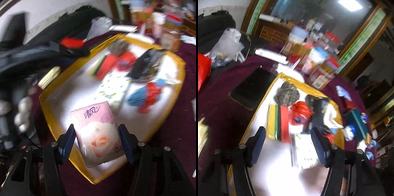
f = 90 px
### The striped grey ball at column 288, row 94 and the spot at column 233, row 137: which one is nearer to the camera?
The spot at column 233, row 137

### I need to know: is the green box at column 357, row 123 over 80cm from the camera?
No

### How far is the striped grey ball at column 288, row 94 located from the black flat case at column 251, row 87 in cm?
Roughly 9.5cm

### Estimate the real-world distance between the spot at column 272, row 37 and the green box at column 357, row 123. Use cm.
Roughly 130.3cm

### If I drew a straight line from the spot at column 233, row 137 to the spot at column 326, row 162, how long would it be in cm?
Roughly 16.0cm

